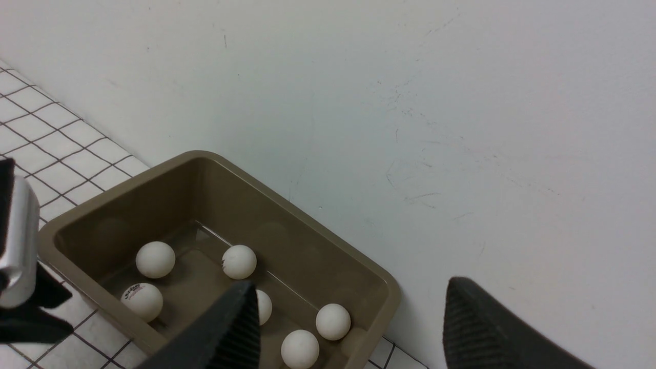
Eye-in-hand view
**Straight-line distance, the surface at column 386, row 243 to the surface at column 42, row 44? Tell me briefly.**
About 54.6 cm apart.

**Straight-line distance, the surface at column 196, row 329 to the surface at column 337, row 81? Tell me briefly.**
About 39.4 cm apart.

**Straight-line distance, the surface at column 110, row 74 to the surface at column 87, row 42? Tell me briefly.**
About 4.8 cm apart.

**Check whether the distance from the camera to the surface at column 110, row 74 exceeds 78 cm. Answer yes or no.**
no

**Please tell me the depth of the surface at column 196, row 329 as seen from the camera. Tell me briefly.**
8.9 cm or so.

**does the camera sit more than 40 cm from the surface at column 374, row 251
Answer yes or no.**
yes

